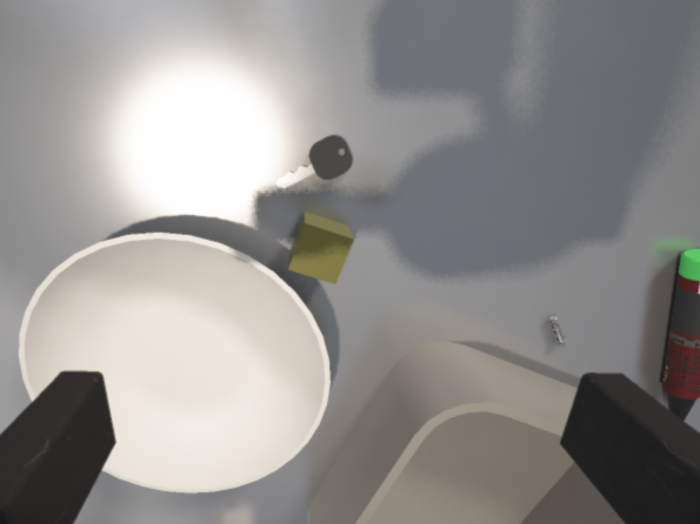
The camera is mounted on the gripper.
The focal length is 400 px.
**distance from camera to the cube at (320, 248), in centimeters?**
20.4cm.

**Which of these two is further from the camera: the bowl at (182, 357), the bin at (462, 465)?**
The bin.

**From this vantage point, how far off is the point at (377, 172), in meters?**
0.220m.

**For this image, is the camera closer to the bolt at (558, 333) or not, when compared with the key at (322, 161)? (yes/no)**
No.

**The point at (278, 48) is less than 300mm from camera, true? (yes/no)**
Yes.

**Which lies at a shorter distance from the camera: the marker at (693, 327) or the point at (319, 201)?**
The point at (319, 201).

